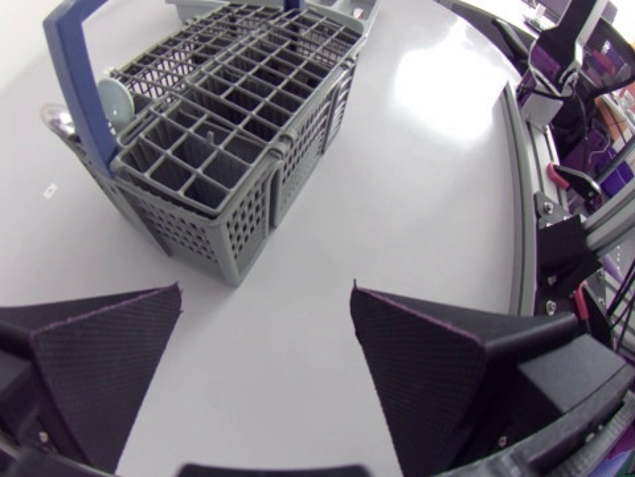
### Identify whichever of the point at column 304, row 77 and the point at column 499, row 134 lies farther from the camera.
point at column 499, row 134

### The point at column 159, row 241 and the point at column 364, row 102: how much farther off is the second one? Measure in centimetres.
15.5

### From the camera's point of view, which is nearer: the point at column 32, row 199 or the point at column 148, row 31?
point at column 32, row 199

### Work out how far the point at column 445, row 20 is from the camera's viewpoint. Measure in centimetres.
58.0

